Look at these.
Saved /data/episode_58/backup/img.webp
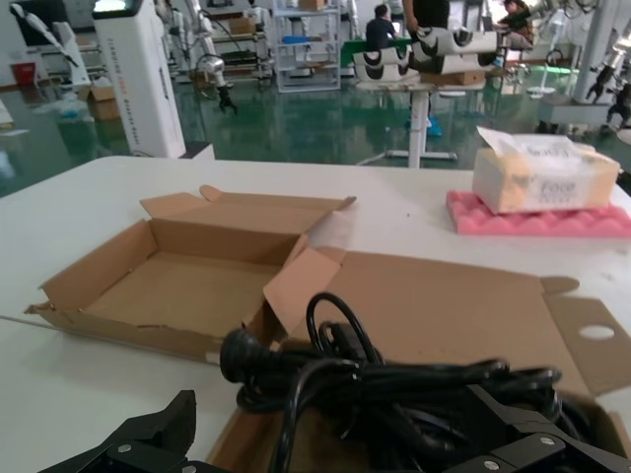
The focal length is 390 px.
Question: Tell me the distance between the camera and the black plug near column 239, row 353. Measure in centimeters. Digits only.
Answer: 25.9

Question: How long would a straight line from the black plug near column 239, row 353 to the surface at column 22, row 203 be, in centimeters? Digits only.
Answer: 75.3

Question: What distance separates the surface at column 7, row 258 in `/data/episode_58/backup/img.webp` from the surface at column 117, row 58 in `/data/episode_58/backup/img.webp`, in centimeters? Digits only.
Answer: 198.7

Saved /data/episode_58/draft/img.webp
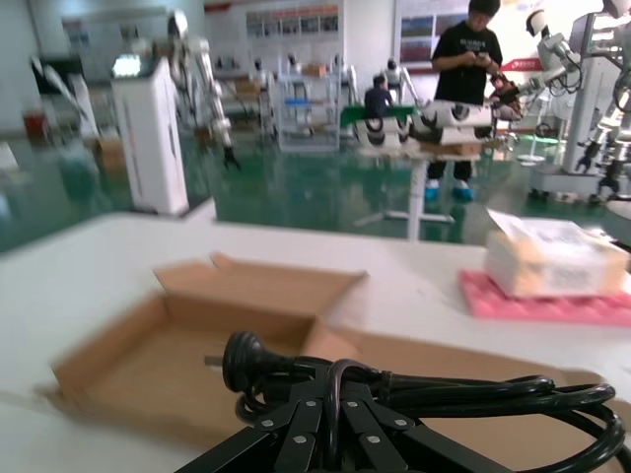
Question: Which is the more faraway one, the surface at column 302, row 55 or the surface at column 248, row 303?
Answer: surface at column 302, row 55

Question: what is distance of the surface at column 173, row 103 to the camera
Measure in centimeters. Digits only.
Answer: 239.6

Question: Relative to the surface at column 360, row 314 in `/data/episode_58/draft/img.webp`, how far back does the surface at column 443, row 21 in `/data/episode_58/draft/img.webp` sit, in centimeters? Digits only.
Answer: 568.0

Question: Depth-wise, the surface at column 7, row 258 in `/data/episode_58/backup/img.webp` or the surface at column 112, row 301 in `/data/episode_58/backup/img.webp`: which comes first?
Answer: surface at column 112, row 301 in `/data/episode_58/backup/img.webp`

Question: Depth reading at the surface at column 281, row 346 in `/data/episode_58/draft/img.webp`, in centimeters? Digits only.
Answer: 50.3

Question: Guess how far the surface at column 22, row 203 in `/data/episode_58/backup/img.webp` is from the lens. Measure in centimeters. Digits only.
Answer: 76.5

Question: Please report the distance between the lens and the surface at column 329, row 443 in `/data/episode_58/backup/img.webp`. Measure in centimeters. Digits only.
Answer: 29.0

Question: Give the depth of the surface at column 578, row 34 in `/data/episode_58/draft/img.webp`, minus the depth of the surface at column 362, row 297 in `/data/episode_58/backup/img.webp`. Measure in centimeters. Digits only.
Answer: 485.6

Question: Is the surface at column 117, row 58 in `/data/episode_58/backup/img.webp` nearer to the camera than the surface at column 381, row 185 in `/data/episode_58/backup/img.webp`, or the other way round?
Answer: surface at column 381, row 185 in `/data/episode_58/backup/img.webp`

